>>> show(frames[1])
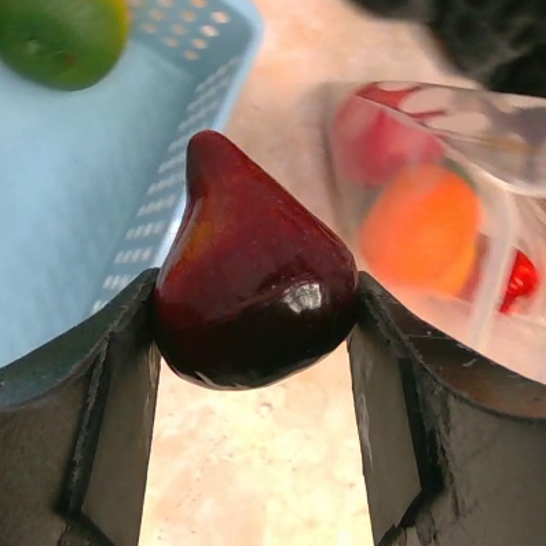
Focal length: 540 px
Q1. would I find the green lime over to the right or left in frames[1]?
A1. left

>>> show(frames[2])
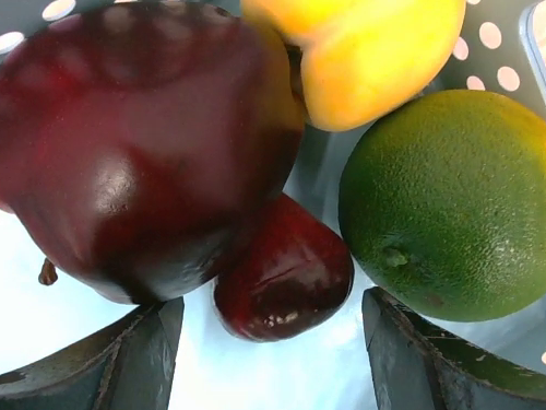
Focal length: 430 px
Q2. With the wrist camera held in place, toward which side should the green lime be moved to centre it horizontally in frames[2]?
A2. left

